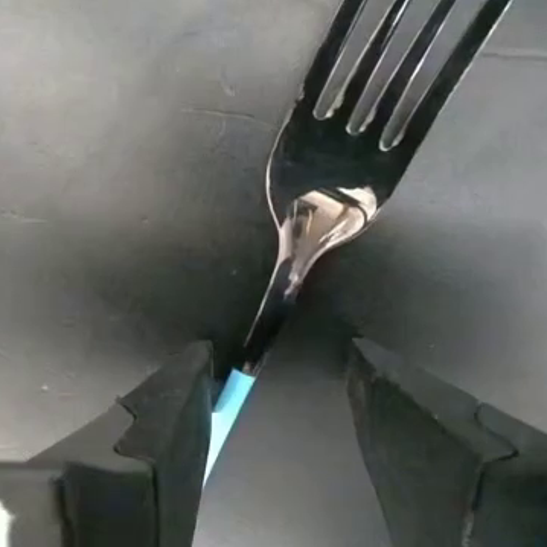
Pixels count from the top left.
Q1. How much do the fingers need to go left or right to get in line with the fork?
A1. 1.0cm to the right

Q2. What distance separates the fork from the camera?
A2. 9.3cm

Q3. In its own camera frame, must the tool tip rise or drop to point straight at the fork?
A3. up

